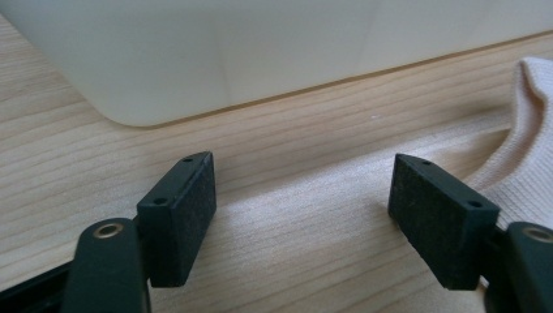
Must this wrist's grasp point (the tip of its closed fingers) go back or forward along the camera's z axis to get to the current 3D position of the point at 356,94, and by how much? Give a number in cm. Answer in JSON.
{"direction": "forward", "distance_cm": 2.0}

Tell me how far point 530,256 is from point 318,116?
0.087 m

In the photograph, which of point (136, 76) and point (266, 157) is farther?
point (266, 157)

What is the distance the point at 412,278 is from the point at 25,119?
0.169m

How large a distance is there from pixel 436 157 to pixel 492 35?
0.074m

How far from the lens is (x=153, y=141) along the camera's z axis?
119 millimetres

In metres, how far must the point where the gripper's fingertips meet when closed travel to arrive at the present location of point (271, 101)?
0.039

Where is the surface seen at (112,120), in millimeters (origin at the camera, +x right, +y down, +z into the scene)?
(-72, -16, 124)

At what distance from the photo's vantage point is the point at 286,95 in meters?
0.132

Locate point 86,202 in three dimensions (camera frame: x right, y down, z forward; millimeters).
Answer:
(-71, 17, 105)

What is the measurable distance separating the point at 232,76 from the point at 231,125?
24 millimetres

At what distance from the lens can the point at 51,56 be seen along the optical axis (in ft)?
0.279

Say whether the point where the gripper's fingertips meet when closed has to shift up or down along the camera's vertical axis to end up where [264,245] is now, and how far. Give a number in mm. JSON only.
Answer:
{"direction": "down", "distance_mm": 24}

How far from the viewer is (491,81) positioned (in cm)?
13.9

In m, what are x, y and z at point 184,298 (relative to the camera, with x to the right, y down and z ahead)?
(-0.030, 0.046, 0.091)

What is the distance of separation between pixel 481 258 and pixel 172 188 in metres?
0.075

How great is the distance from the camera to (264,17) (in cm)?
8.8

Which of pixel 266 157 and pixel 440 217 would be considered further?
pixel 266 157

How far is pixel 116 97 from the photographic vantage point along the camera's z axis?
3.94 inches

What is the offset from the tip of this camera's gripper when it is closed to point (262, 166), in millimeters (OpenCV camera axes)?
(-15, -4, 1)

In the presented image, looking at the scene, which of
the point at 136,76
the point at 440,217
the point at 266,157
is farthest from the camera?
the point at 266,157

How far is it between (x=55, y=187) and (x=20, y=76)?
6.9cm

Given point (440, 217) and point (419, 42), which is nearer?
point (440, 217)

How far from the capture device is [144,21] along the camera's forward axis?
77mm

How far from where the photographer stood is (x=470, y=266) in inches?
2.56

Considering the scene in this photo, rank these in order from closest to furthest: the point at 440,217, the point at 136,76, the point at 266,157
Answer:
the point at 440,217
the point at 136,76
the point at 266,157

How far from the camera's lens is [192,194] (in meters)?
0.074
